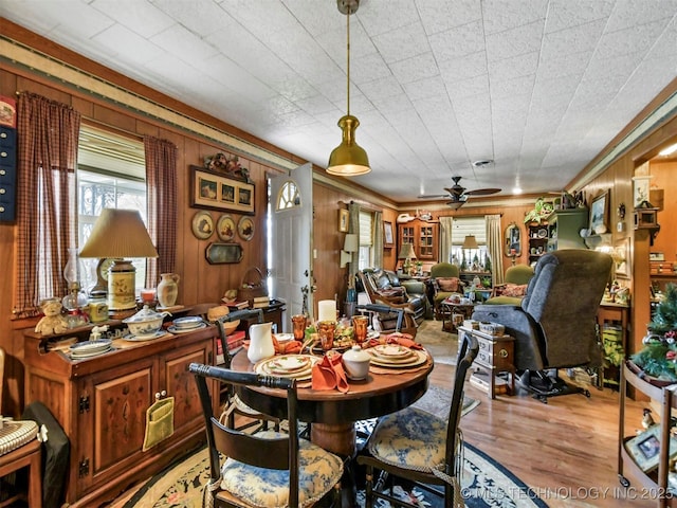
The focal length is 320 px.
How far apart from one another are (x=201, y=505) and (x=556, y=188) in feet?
25.8

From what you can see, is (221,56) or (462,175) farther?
(462,175)

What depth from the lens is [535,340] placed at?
2982mm

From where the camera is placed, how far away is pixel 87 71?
2.15 meters

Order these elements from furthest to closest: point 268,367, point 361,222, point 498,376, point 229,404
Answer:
point 361,222 → point 498,376 → point 229,404 → point 268,367

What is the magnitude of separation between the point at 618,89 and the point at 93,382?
416 cm

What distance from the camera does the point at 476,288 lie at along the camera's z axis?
6418 millimetres

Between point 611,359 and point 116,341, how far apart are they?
14.1 feet

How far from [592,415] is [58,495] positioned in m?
3.72

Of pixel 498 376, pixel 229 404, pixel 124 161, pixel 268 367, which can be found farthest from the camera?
pixel 498 376

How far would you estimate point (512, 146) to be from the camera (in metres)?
4.02

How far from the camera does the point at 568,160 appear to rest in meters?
4.64

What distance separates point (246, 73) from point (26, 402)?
8.16 ft

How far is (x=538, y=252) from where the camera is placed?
7.22 meters

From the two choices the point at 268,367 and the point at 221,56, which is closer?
the point at 268,367

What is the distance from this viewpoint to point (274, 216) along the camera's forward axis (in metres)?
3.82

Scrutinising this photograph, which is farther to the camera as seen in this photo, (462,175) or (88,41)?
(462,175)

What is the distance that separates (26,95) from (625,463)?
3.99 metres

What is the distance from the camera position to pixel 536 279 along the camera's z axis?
2.94 meters

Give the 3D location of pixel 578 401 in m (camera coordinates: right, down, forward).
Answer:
(2.22, 1.37, 2.98)

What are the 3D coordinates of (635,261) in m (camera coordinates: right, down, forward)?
(2.90, 0.08, 3.15)

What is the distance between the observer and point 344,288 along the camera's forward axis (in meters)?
5.85

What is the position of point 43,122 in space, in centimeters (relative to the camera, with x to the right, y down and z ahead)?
(-175, -78, 191)
